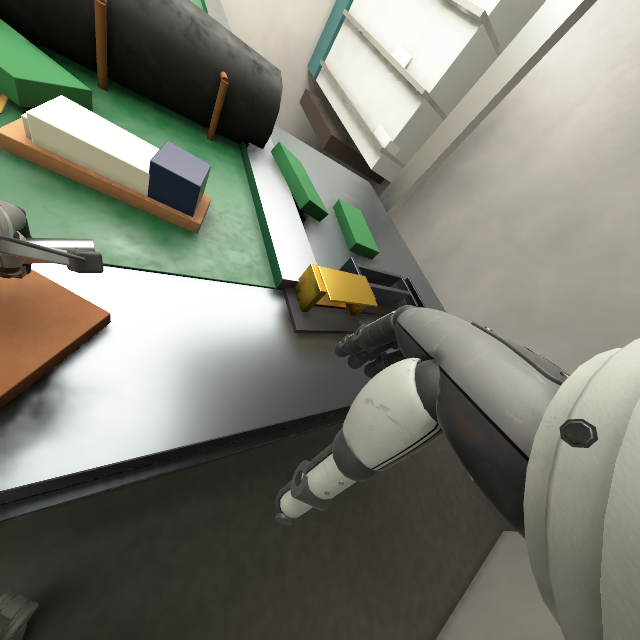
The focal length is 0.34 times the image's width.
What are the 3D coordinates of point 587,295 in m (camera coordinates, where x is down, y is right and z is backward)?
(-0.143, 1.563, -1.425)

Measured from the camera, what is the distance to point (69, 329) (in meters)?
0.312

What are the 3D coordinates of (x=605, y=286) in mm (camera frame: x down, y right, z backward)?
(-189, 1607, -1373)

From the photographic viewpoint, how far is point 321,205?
0.860 m

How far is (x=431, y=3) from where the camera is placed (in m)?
1.474

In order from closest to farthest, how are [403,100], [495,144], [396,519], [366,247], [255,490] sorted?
[366,247], [255,490], [396,519], [403,100], [495,144]

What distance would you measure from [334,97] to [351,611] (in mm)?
3373

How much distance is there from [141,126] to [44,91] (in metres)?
0.184

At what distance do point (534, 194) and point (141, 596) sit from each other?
2734mm

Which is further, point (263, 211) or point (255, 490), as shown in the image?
point (255, 490)

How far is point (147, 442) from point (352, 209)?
102.4 centimetres

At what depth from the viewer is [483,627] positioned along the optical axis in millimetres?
1111

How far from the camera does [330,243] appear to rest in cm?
87.0

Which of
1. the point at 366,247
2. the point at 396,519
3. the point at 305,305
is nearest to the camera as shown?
the point at 305,305

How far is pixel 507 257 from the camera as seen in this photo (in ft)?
5.688

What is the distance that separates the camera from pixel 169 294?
437 millimetres

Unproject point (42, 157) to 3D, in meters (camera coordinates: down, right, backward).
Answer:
(-0.271, -0.463, -0.407)

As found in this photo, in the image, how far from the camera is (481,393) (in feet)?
0.180

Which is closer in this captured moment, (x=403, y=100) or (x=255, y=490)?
(x=255, y=490)

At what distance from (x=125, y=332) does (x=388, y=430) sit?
431 millimetres

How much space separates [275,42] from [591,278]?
323.1 cm

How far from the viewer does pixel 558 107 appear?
61.35 inches

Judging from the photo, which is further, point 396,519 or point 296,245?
point 396,519
